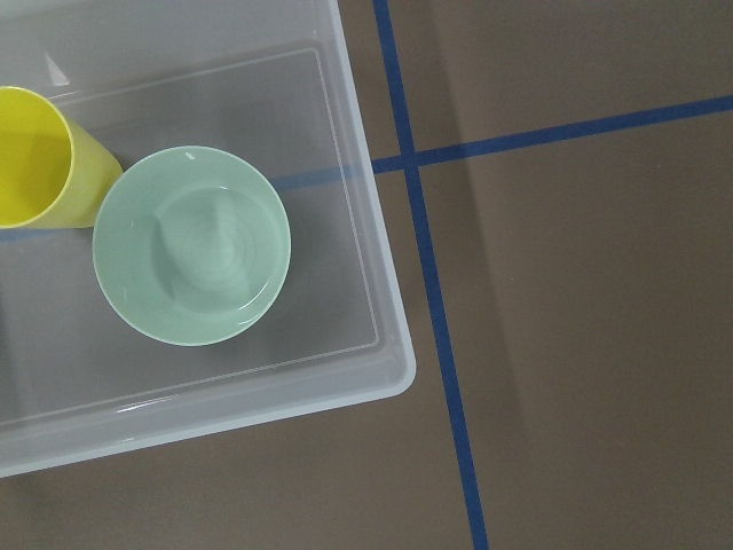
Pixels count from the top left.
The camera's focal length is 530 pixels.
real distance pixel (425, 344) to pixel (2, 505)	12.1 in.
green bowl pixel	(190, 244)
yellow cup position in the image	(33, 159)
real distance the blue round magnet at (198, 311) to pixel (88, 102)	Can't see any blue round magnet.
